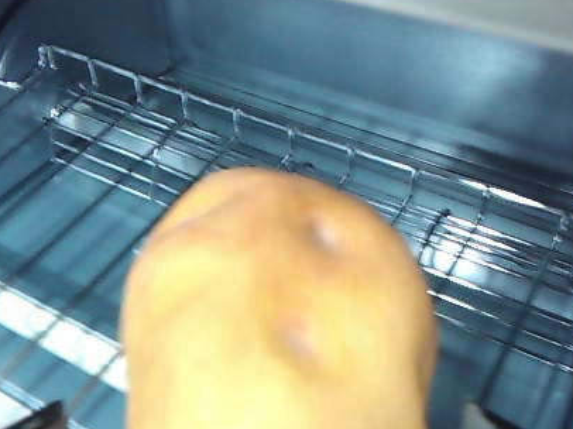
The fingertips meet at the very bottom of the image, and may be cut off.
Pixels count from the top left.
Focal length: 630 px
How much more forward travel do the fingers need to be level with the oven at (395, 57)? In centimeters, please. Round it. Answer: about 21 cm
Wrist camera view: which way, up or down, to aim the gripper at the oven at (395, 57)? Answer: up
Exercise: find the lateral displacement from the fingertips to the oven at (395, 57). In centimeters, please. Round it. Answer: right: 6 cm
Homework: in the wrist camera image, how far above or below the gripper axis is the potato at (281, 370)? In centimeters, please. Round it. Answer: up: 2 cm
